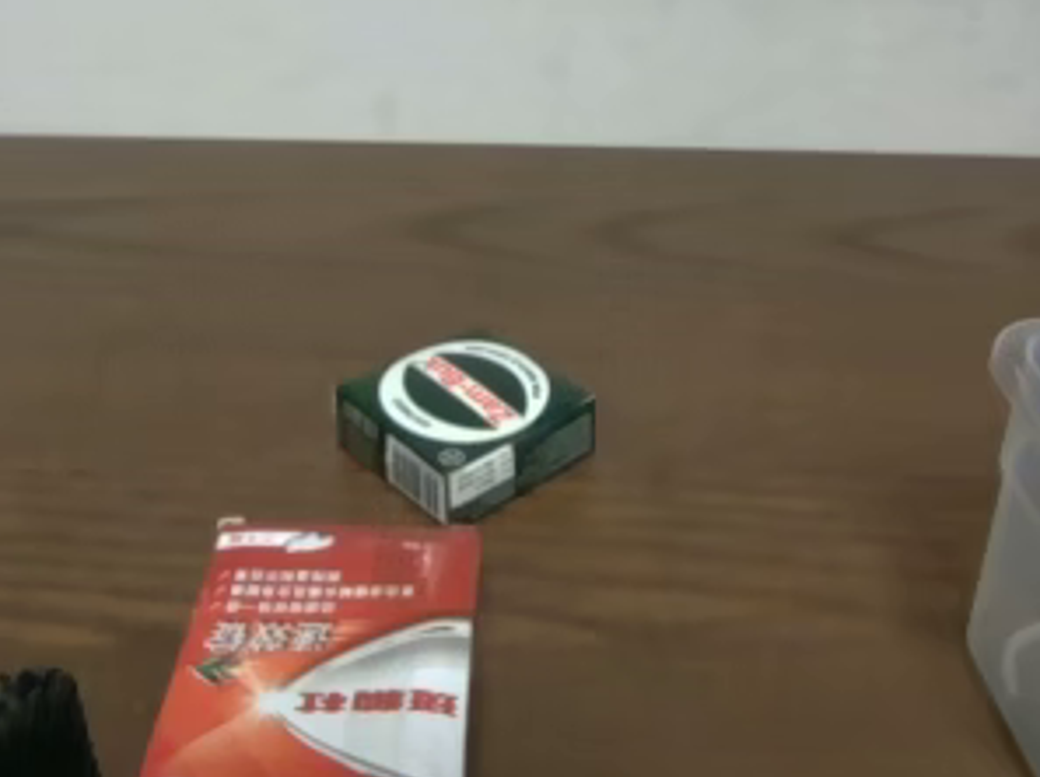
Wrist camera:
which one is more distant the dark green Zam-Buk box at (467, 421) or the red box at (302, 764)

the dark green Zam-Buk box

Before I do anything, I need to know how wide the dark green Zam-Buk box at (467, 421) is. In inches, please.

2.8 in

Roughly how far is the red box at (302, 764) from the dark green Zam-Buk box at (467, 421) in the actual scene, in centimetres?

13.4 cm

